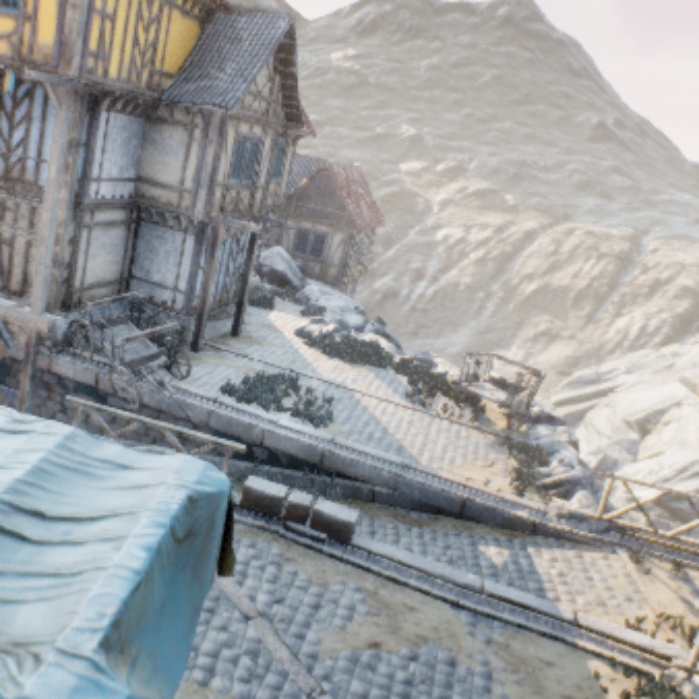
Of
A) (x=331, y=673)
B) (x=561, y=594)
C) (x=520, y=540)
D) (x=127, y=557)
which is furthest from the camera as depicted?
(x=520, y=540)

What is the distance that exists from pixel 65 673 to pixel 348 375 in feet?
55.6

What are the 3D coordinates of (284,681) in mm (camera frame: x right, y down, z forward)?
(-875, 4113, 8671)

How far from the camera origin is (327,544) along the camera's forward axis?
1171 centimetres

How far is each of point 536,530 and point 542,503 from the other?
1.14 meters

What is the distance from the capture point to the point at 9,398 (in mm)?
16637

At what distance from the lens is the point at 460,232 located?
2760 inches

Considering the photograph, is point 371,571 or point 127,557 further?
point 371,571

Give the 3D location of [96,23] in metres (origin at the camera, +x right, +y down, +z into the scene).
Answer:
(-5.61, -7.23, 13.48)

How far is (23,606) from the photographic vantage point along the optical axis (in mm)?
4508

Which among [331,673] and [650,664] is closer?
[331,673]

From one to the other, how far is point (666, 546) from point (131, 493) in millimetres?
12403

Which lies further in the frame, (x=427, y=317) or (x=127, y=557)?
(x=427, y=317)

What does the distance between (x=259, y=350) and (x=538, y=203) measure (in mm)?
65590

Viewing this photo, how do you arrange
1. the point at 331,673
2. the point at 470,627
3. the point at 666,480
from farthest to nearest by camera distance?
the point at 666,480 > the point at 470,627 > the point at 331,673

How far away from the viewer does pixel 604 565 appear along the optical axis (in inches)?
542

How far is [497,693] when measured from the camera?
9.60 m

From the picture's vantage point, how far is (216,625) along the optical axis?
9.20 metres

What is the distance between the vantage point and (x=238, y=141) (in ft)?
60.4

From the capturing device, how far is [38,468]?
591 centimetres

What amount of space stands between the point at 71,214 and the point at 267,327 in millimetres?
9190

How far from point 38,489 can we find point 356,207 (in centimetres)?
3017

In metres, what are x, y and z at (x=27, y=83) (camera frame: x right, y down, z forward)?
(-8.26, -6.83, 15.54)
